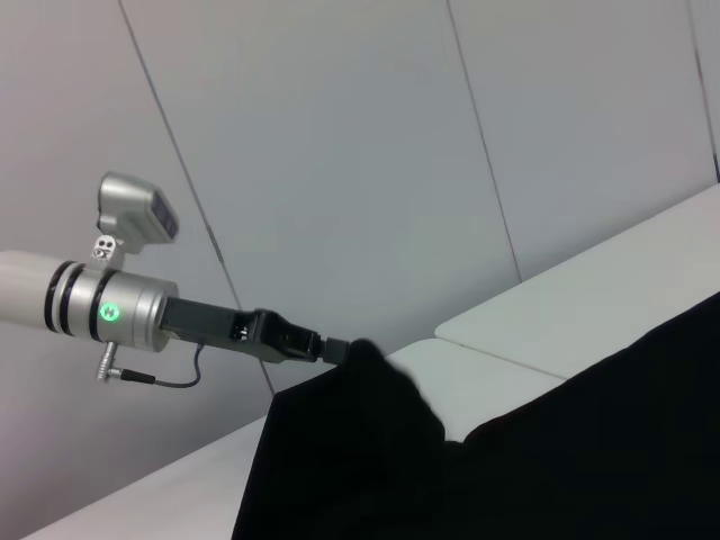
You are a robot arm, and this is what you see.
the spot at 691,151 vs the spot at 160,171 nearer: The spot at 160,171.
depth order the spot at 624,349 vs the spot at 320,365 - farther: The spot at 320,365.
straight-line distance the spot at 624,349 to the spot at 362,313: 34.4 cm.
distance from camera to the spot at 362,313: 88.0 cm.
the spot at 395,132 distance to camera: 85.6 cm.
